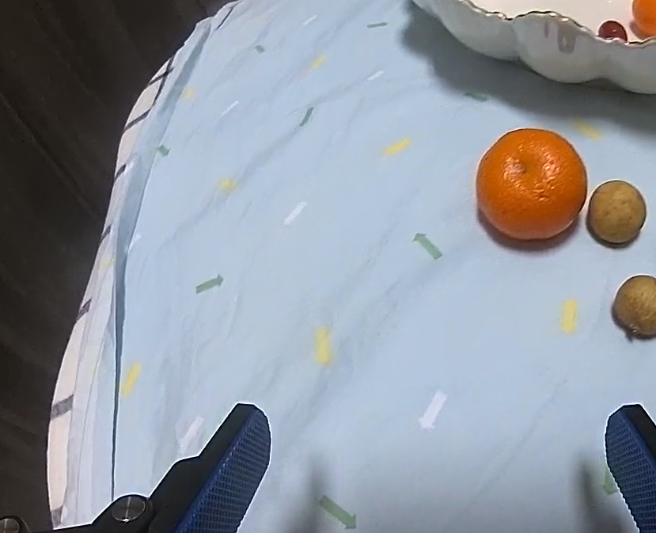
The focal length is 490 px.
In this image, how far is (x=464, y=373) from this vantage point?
17.0 centimetres

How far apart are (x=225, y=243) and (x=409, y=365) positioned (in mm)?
111

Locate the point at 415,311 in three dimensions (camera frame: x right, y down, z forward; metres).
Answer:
(0.034, 0.018, 0.189)

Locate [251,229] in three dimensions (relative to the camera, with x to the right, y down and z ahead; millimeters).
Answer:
(-38, -18, 237)

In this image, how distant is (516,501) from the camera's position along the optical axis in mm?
138

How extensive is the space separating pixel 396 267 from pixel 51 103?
28.83 inches

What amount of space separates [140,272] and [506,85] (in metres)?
0.226

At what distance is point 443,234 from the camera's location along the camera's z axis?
0.677 ft

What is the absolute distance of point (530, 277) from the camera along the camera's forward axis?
18.4cm

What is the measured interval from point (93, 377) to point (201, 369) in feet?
0.202

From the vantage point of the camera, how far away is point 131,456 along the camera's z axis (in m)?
0.186

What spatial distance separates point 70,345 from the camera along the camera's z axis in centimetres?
24.0

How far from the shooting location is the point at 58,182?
78.9 centimetres

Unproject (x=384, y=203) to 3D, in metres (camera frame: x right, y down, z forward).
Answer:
(0.026, -0.029, 0.225)

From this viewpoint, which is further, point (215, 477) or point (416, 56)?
point (416, 56)

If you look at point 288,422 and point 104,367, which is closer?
point 288,422

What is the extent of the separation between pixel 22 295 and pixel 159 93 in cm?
52.0

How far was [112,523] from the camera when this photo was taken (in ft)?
0.235

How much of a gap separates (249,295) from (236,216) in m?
0.049

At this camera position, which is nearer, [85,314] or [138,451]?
[138,451]

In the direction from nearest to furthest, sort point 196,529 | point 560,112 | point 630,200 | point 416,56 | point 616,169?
1. point 196,529
2. point 630,200
3. point 616,169
4. point 560,112
5. point 416,56

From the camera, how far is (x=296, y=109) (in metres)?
0.284

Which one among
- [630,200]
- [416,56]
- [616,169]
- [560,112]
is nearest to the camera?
[630,200]
